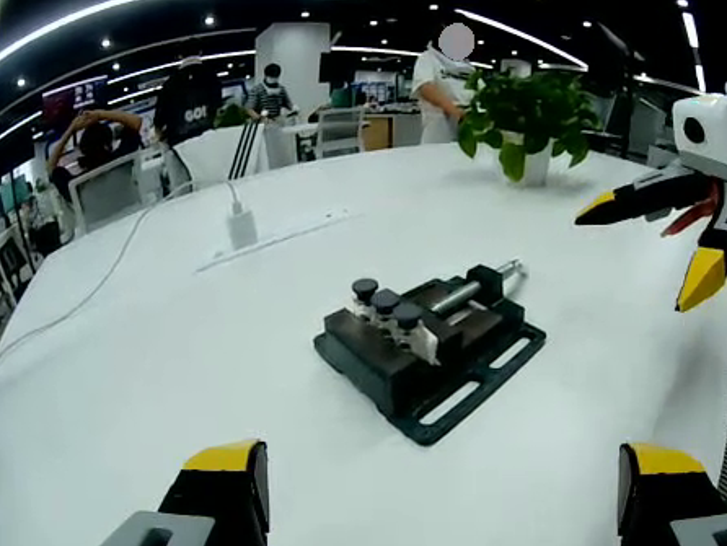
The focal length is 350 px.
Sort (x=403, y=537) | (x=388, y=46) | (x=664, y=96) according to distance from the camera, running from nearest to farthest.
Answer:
(x=403, y=537), (x=664, y=96), (x=388, y=46)

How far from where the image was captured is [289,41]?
4.829 meters

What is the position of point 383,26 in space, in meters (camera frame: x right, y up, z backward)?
(0.098, 4.434, -5.082)

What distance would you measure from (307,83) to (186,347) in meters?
5.792

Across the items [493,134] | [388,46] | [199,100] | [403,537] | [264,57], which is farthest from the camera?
[388,46]

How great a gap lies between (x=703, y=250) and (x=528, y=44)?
239.32 inches

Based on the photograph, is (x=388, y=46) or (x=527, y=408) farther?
(x=388, y=46)

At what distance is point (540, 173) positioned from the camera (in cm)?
70.5

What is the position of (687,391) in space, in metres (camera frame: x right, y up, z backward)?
(0.255, -0.093, -0.172)

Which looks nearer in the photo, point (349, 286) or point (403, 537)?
point (403, 537)

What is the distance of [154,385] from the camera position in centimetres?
25.4

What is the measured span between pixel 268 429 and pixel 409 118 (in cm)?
566.3

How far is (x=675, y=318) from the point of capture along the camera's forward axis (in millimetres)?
256

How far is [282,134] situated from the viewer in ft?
3.913

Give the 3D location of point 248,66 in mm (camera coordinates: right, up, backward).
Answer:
(-2210, 3616, -5086)

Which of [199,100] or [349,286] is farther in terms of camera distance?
[199,100]

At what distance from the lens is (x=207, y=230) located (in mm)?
601

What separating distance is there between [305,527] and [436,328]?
5.88 inches

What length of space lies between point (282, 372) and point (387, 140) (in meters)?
5.473

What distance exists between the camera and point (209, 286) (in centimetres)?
40.5

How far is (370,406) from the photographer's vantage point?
22.3 cm

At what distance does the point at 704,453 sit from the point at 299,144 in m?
4.046

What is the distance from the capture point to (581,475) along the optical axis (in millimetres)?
146
